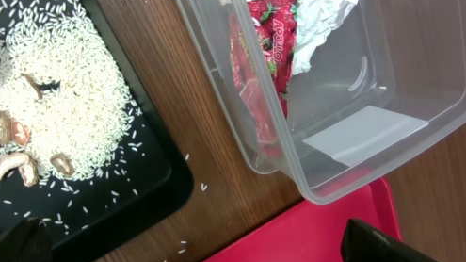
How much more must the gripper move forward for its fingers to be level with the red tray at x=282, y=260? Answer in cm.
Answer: 17.2 cm in the pointing direction.
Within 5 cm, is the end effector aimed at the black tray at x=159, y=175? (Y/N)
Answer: N
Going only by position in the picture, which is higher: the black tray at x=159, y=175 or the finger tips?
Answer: The black tray at x=159, y=175 is higher in the picture.
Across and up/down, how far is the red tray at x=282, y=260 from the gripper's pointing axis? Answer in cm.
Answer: The alignment correction needed for the red tray at x=282, y=260 in the gripper frame is 9.7 cm right and 21.6 cm down.
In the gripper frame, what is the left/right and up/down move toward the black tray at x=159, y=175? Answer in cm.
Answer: Move the gripper 3.4 cm left and 9.2 cm down.
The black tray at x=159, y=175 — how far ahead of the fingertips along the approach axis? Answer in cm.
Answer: 16.2 cm more.
